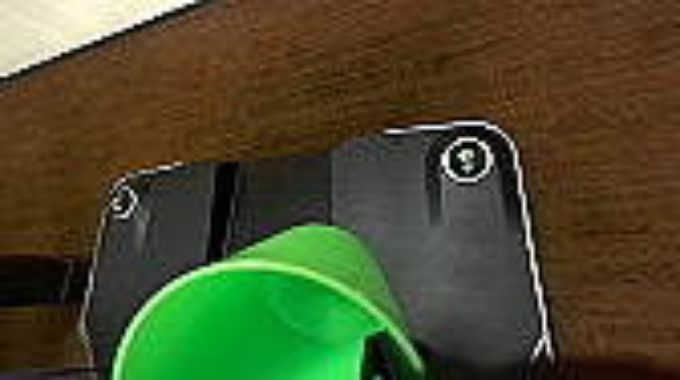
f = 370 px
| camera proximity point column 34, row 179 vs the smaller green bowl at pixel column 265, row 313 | the smaller green bowl at pixel column 265, row 313 |
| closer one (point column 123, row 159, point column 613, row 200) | point column 613, row 200 |
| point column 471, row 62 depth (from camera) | 73.4 cm |
